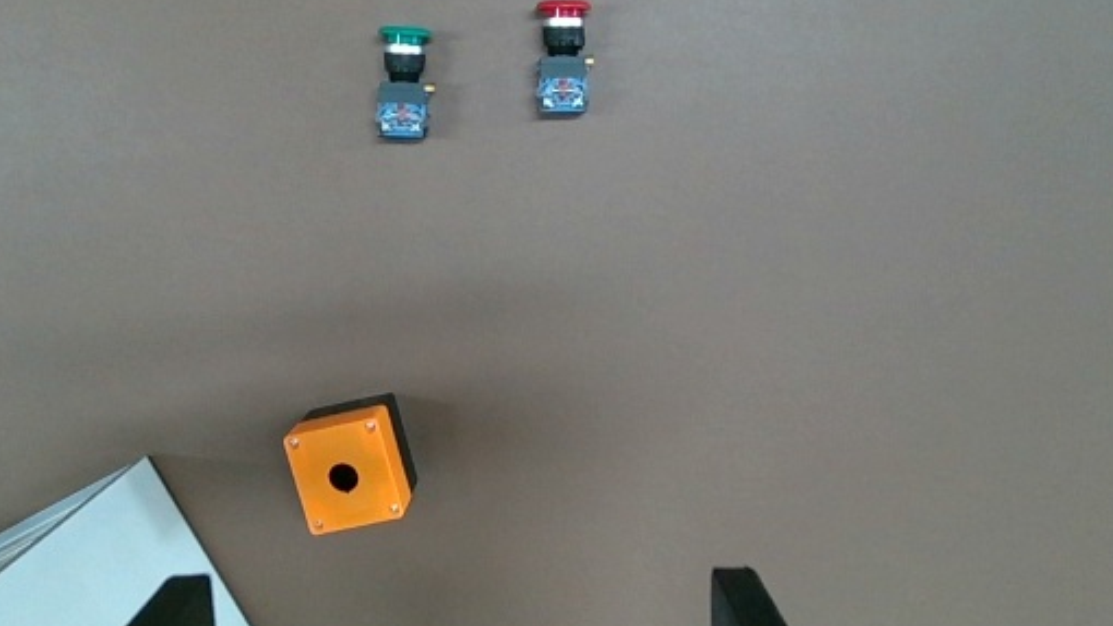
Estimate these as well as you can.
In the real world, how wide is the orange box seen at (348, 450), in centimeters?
8.4

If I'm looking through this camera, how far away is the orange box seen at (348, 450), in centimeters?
61.1

